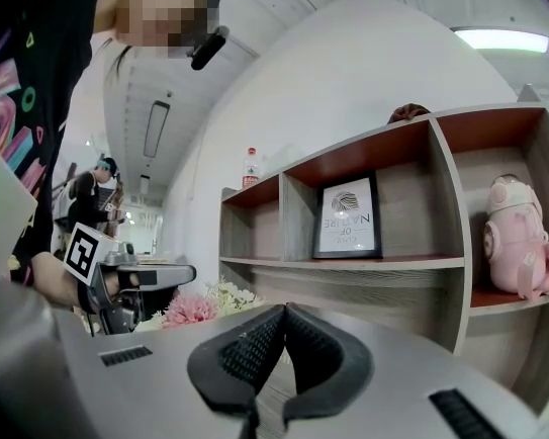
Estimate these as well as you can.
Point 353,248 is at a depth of 305 millimeters.
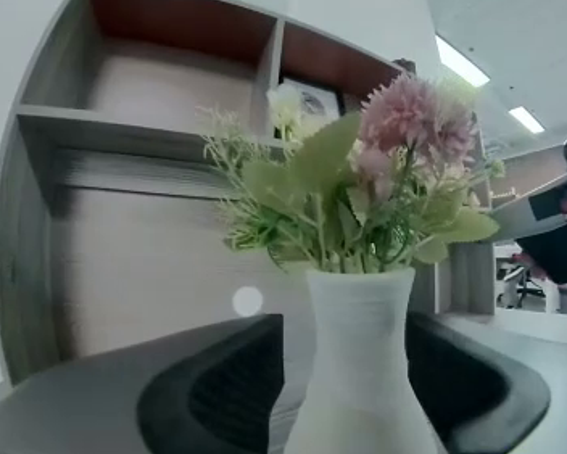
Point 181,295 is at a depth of 404 millimeters.
